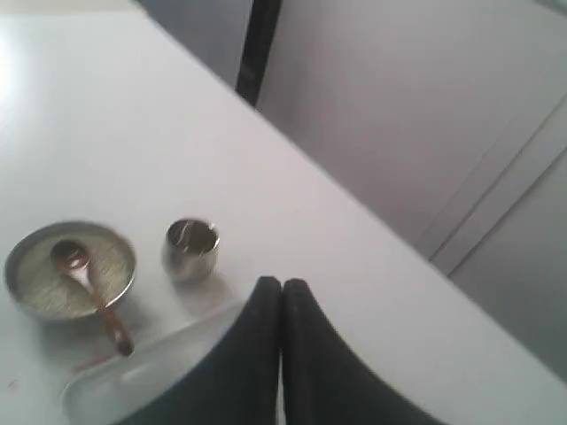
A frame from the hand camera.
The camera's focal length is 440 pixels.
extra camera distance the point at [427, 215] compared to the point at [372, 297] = 57 cm.
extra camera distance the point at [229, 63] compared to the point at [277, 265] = 82 cm.
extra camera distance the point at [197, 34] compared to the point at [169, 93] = 54 cm.
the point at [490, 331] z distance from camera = 69 cm.
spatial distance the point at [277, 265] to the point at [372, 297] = 16 cm.
